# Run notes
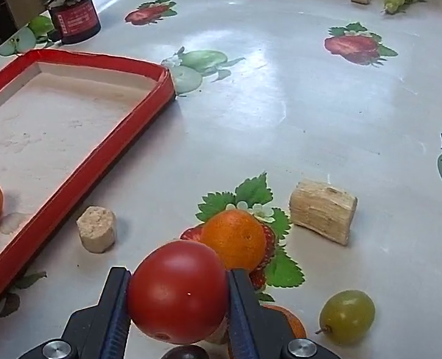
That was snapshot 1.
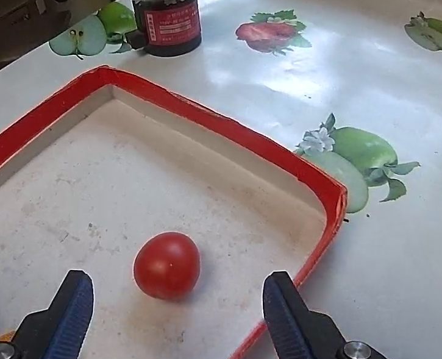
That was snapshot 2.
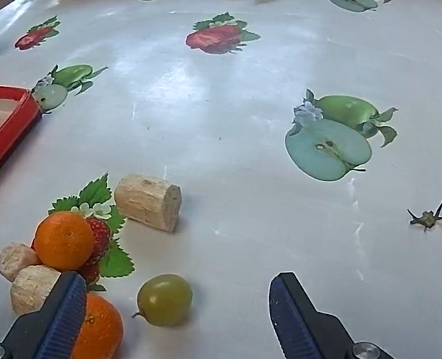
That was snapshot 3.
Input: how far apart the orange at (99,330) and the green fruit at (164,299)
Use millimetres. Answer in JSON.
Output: {"answer_mm": 34}
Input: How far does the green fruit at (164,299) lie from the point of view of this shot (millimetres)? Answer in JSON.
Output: {"answer_mm": 171}
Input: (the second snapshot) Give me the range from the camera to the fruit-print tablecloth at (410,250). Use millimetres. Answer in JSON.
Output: {"answer_mm": 194}
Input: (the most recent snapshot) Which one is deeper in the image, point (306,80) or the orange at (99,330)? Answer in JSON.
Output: {"answer": "point (306,80)"}
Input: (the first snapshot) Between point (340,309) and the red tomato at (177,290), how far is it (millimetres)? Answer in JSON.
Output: {"answer_mm": 94}
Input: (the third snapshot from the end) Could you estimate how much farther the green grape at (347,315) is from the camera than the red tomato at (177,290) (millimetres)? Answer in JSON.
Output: {"answer_mm": 56}
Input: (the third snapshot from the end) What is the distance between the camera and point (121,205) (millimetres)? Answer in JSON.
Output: {"answer_mm": 242}
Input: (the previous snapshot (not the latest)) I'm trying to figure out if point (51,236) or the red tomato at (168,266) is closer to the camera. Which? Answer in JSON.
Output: {"answer": "red tomato at (168,266)"}
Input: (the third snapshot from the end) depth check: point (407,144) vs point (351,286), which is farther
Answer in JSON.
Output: {"answer": "point (407,144)"}
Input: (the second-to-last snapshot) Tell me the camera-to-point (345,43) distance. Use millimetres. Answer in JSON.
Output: {"answer_mm": 329}
